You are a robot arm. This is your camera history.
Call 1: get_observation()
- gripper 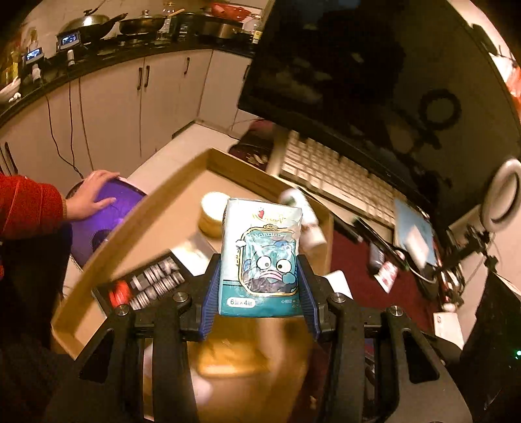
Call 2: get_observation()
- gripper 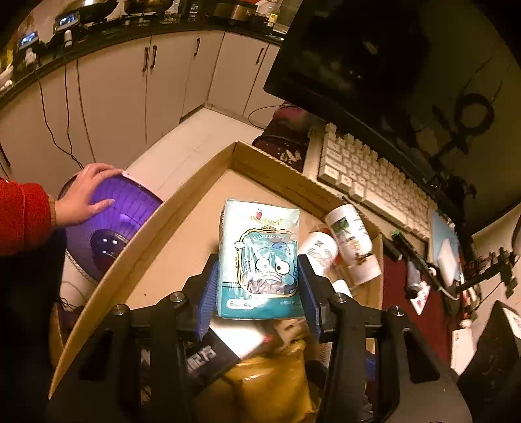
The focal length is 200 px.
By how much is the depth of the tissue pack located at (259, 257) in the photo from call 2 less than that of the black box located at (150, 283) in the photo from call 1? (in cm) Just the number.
2.7
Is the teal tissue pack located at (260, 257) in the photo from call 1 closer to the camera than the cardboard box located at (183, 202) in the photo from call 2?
yes
